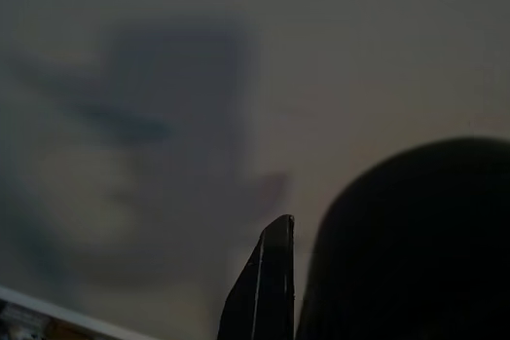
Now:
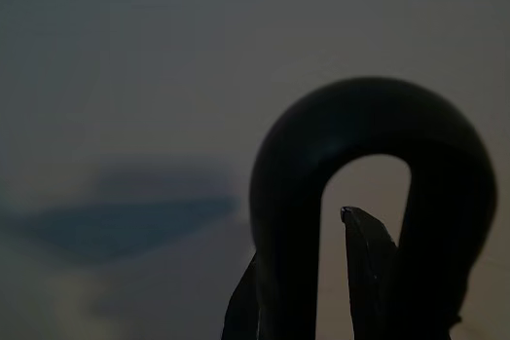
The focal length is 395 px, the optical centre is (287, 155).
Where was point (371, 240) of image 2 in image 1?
on the gripper
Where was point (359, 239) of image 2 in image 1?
on the gripper
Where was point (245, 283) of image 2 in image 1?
on the gripper
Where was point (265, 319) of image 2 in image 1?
on the gripper
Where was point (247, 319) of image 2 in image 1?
on the gripper
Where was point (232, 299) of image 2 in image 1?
on the gripper
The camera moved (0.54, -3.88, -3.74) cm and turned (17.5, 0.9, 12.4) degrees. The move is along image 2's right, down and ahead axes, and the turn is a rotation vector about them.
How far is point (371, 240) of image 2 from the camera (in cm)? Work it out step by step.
Match in image 1: it moves with the camera, so can't triangulate
Estimated depth ≈ 8.9 cm
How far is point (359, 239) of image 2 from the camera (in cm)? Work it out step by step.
Match in image 1: it moves with the camera, so can't triangulate
Estimated depth ≈ 9.2 cm
